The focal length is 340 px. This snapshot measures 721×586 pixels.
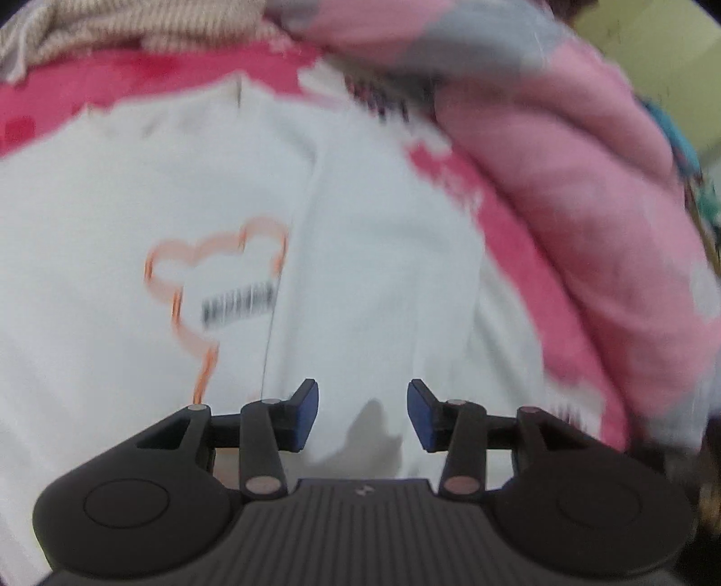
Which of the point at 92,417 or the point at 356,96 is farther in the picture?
the point at 356,96

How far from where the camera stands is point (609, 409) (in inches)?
14.41

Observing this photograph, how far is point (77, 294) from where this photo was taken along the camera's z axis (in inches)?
6.09

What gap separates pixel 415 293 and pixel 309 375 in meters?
0.11

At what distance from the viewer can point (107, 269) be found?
0.17 m

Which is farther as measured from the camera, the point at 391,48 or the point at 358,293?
the point at 391,48

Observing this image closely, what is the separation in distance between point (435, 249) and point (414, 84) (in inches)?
11.92

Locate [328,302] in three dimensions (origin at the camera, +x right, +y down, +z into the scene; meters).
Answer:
(-0.025, -0.002, 0.232)

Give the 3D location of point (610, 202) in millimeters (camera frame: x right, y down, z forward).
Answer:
(297, -125, 313)

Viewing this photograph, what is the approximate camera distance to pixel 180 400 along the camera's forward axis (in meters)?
0.17

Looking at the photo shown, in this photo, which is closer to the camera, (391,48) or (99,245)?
(99,245)

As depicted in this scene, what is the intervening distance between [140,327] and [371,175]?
0.23 meters

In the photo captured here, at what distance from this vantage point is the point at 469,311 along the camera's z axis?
0.27 m

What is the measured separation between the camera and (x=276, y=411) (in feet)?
0.34

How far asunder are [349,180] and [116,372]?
232mm

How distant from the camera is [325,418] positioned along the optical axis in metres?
0.20

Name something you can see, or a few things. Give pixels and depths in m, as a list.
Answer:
- pink-and-white bed sheet (149, 76): 0.249 m

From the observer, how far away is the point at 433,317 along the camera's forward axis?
260 mm
